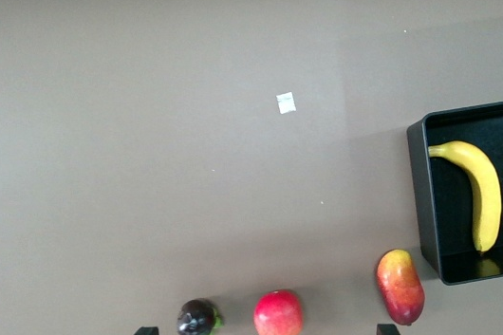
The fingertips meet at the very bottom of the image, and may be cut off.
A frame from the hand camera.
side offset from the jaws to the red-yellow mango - 7 inches right
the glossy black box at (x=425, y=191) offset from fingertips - 8 inches right; 1 inch up; 14 inches forward
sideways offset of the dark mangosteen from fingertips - 5 inches left
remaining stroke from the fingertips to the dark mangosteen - 15 inches
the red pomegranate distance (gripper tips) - 16 inches
